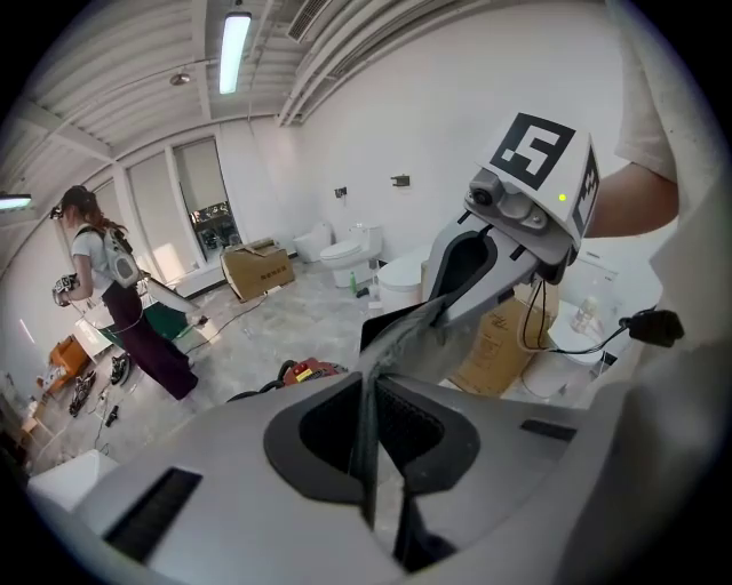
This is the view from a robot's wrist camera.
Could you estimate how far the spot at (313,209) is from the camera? 10.1 ft.
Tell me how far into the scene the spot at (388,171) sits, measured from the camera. 5.4 ft.
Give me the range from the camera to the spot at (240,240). 8.7 ft.
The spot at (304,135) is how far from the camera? 7.8 ft.
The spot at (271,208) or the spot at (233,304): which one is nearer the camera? The spot at (233,304).
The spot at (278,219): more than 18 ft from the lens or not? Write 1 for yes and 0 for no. 0
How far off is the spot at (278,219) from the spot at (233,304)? 5.8 ft.
